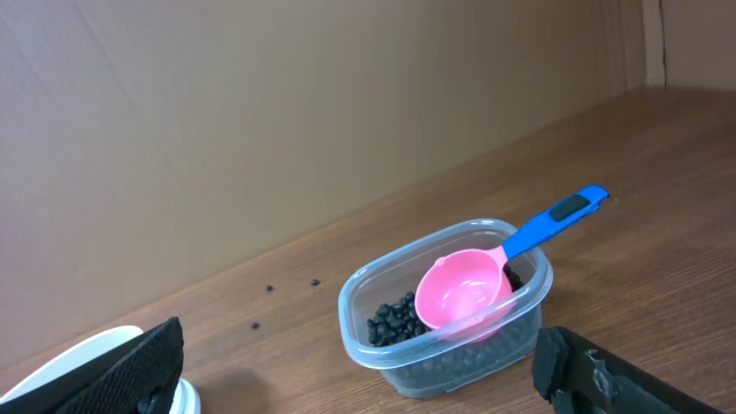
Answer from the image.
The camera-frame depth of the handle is 26 centimetres.
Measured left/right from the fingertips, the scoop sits 8 centimetres right.
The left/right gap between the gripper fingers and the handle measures 14 centimetres right.
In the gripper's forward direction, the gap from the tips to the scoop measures 18 centimetres.
